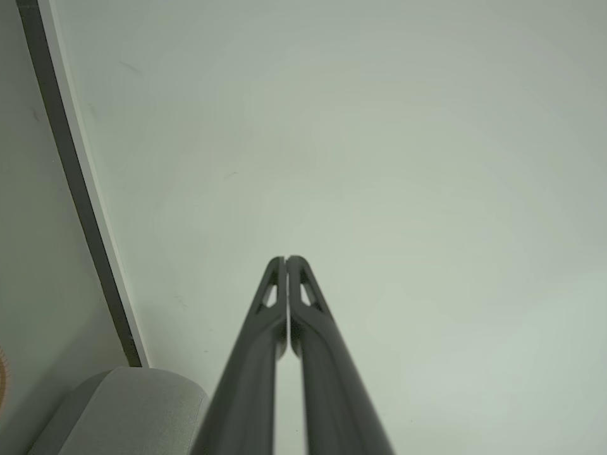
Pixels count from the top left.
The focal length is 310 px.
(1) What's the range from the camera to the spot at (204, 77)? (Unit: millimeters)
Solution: 584 millimeters.
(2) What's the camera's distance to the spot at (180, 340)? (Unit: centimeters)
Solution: Somewhere near 87 centimeters.
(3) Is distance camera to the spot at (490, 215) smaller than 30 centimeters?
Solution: No
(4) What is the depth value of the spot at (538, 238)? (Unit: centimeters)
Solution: Roughly 76 centimeters from the viewpoint.
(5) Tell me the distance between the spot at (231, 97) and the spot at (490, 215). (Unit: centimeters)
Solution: Roughly 62 centimeters.
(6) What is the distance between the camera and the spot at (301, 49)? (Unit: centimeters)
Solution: Approximately 57 centimeters.
